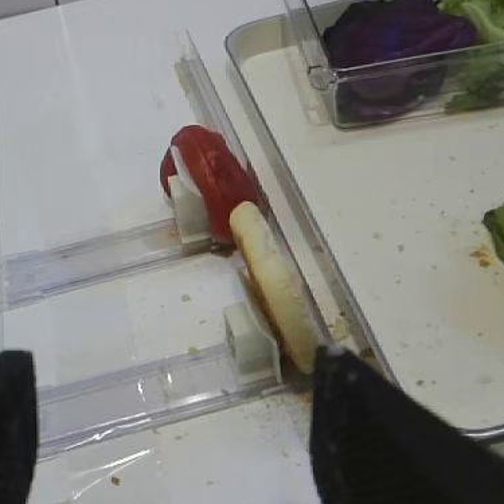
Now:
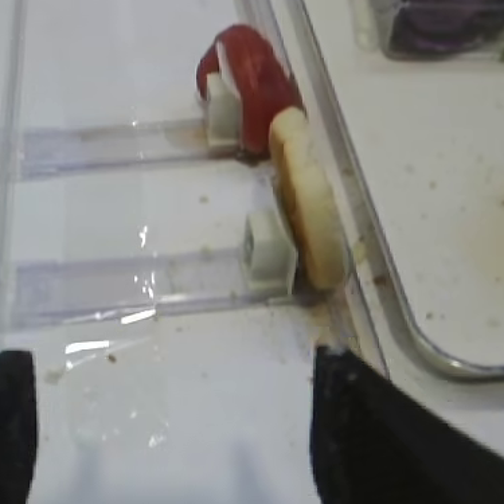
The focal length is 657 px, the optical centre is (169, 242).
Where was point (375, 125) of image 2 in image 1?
[337, 197]
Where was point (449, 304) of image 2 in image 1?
[437, 367]
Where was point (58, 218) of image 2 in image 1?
[47, 341]
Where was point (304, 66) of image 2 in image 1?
[261, 151]
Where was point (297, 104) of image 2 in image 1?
[254, 192]
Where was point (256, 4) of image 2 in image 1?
[208, 99]
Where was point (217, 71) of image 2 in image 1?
[175, 174]
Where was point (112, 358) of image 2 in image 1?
[116, 479]
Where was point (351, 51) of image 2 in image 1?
[303, 129]
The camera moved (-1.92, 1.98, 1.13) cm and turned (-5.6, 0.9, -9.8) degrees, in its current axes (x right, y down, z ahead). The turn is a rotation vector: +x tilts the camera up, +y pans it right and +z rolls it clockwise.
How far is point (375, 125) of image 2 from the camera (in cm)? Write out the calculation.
In image 1: (337, 197)
Lens distortion: small
With the camera's turn undone = (337, 197) rotated by (5.6, -0.9, 9.8) degrees = (338, 161)
Disparity in x = 338 - 375 = -37 px
Pixels from centre = 338 - 169 = 169 px
Depth = (focal length * move right - pixels from centre * move ahead) / disparity = (657 * (-1.92) - 169 * 1.13) / (-37) = (-1261.44 - 190.97) / (-37) = -1452.41 / (-37) = 39.3 cm
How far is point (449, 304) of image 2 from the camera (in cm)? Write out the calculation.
In image 1: (437, 367)
Lens distortion: small
With the camera's turn undone = (437, 367) rotated by (5.6, -0.9, 9.8) degrees = (402, 343)
Disparity in x = 402 - 449 = -47 px
Pixels from centre = 402 - 169 = 233 px
Depth = (focal length * move right - pixels from centre * move ahead) / disparity = (657 * (-1.92) - 233 * 1.13) / (-47) = (-1261.44 - 263.29) / (-47) = -1524.73 / (-47) = 32.4 cm
